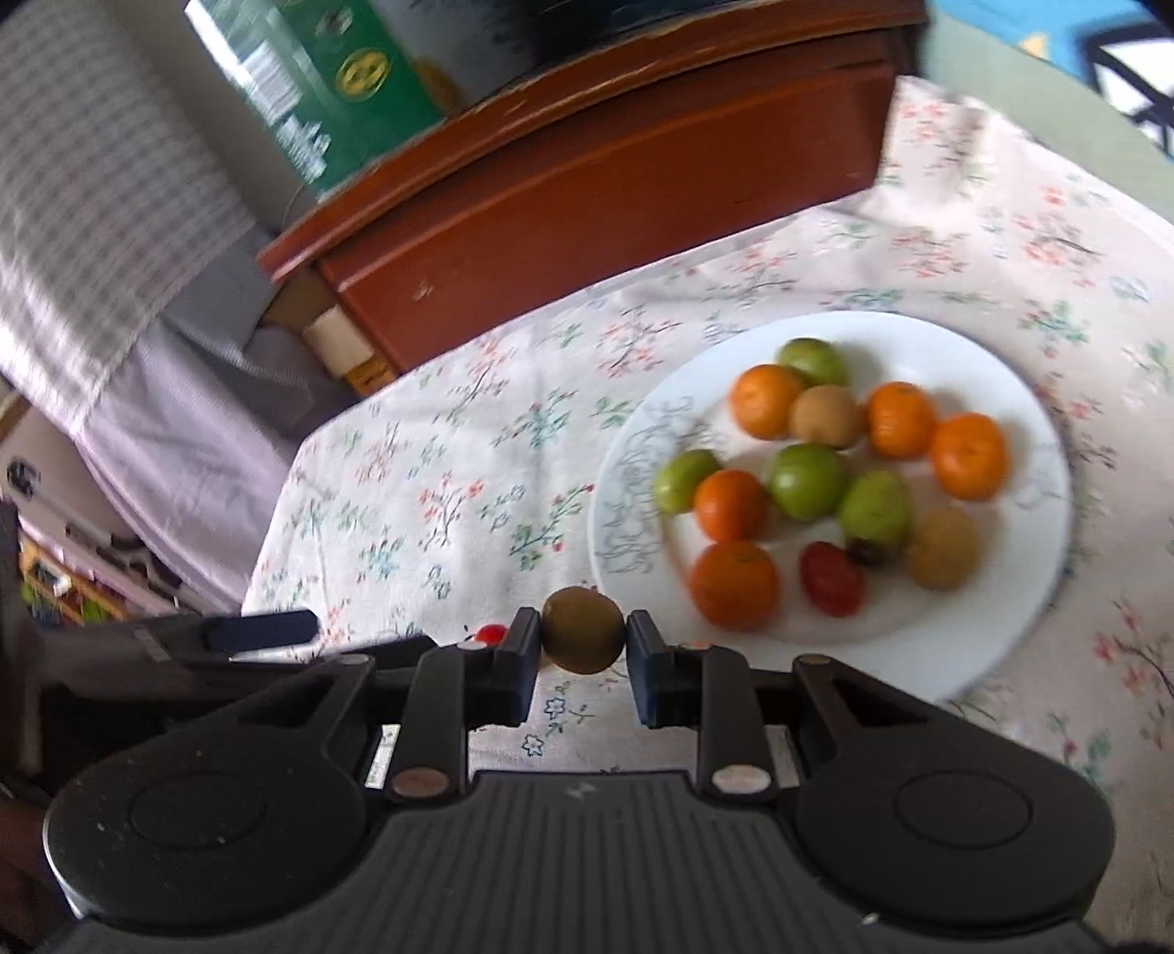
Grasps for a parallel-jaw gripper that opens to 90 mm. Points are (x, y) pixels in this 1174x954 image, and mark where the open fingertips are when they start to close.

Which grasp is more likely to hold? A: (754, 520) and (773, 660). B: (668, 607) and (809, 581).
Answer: B

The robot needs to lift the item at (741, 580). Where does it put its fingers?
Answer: [[671, 624], [803, 556]]

